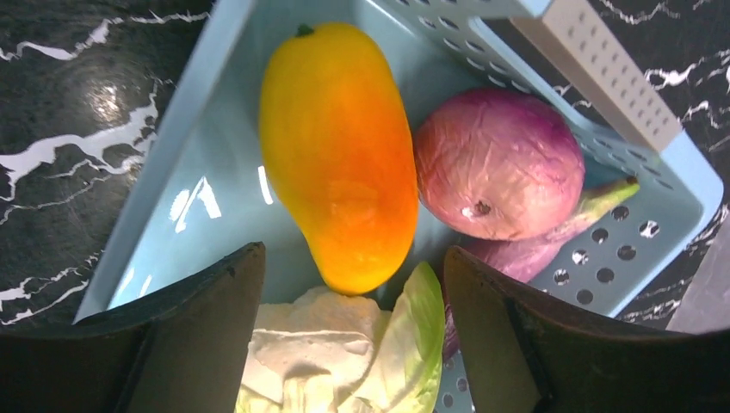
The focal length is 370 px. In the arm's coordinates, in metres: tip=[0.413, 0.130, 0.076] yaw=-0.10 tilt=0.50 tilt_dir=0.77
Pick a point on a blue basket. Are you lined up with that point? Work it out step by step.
Blue basket: pixel (204, 206)
Where the gripper would land: (352, 254)
Offset right in the image ≈ -0.057 m
Offset up in the image ≈ 0.003 m
Image right, in the arm's axes = (cos(yaw), sin(yaw)) = (cos(-0.10), sin(-0.10)) = (0.995, -0.100)
Image up, in the arm's axes = (-sin(yaw), cos(yaw)) = (0.100, 0.995)
Move = offset right × image right + offset up × image up = -0.057 × (0.995, -0.100) + 0.003 × (0.100, 0.995) = (-0.056, 0.009) m
Goal = tip + move = (0.413, 0.130) + (-0.056, 0.009) = (0.357, 0.139) m
Distance to move = √((-0.056)² + 0.009²) = 0.057 m
Lined up (within 0.02 m)? 0.057 ≥ 0.02, so no
